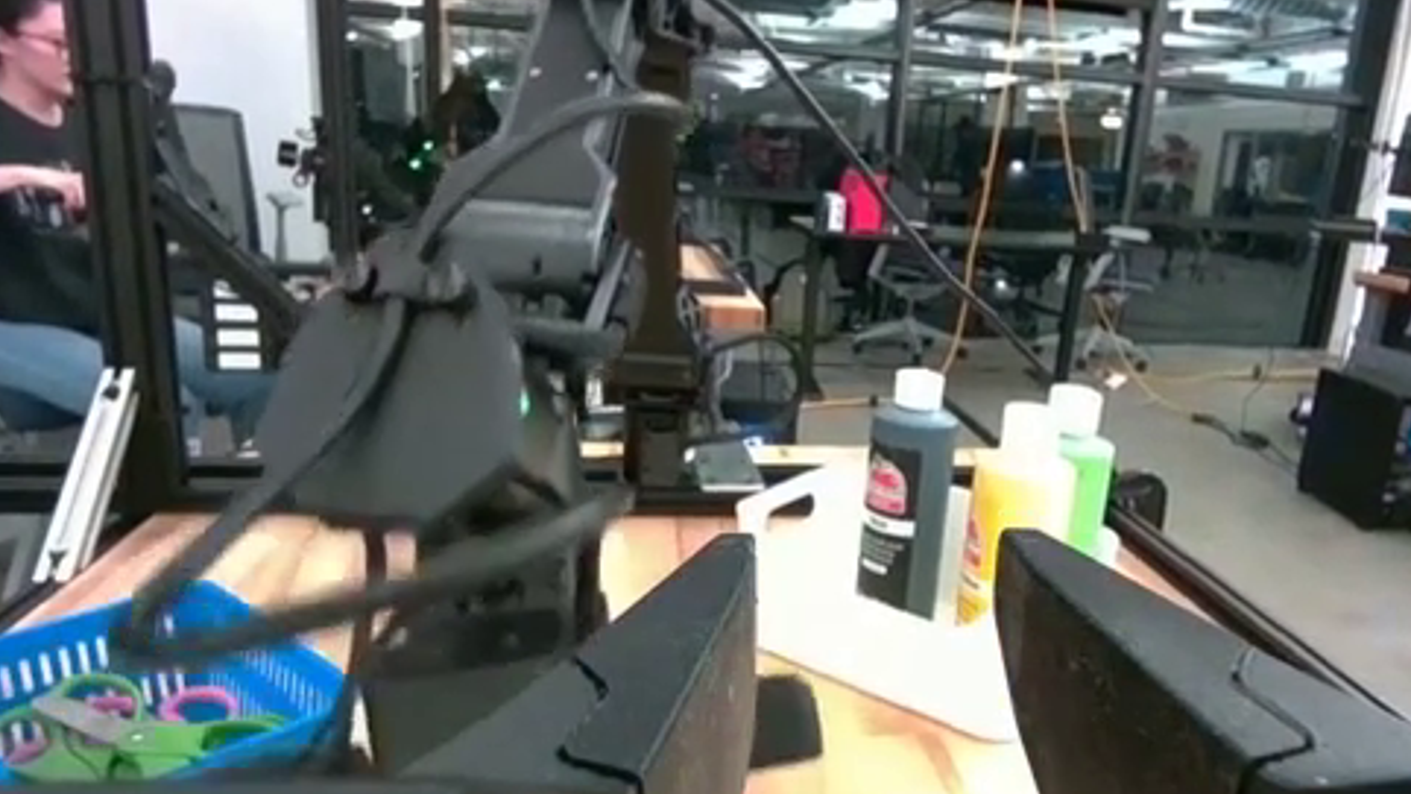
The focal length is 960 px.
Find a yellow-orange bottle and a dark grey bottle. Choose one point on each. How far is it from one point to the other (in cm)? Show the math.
Yellow-orange bottle: at (1023, 476), depth ≈ 45.3 cm
Dark grey bottle: at (911, 429), depth ≈ 53.7 cm
Gap in the image plane ≈ 4.9 cm
Depth gap = 53.7 − 45.3 = 8.4 cm
Distance = √(gap in the image plane² + depth gap²) = √(4.9² + 8.4²) = 9.7 cm
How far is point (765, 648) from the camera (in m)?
0.551
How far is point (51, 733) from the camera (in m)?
0.391
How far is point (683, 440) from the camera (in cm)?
75.6
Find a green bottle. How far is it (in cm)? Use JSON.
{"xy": [1087, 446], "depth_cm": 51.1}
